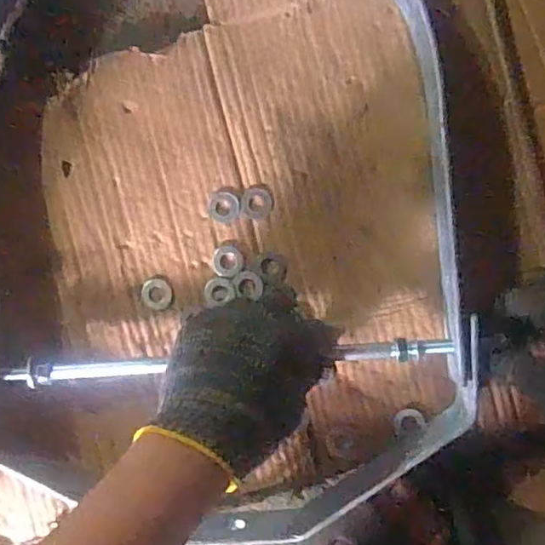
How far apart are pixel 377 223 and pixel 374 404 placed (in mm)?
147

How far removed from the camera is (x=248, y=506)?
0.47 metres

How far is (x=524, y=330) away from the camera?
455mm

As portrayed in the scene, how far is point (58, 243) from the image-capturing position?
475 mm

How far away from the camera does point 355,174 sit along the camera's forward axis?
462 millimetres

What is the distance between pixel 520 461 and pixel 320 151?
295 mm

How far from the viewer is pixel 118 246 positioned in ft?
1.55

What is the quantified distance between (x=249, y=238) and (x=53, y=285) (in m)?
0.17

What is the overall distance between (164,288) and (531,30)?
0.36 metres

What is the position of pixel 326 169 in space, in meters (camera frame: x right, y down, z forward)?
(0.044, -0.083, 0.464)

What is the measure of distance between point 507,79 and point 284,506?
0.38 m

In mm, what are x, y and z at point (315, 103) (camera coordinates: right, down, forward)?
(35, -137, 466)

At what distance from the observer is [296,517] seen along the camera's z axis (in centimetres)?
46.5

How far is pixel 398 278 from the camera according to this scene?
0.46 metres

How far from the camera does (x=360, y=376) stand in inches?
18.47

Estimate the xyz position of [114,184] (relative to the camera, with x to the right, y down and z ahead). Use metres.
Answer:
(-0.130, -0.072, 0.473)

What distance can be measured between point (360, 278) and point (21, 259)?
27.4 centimetres

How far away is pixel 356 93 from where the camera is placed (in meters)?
0.46
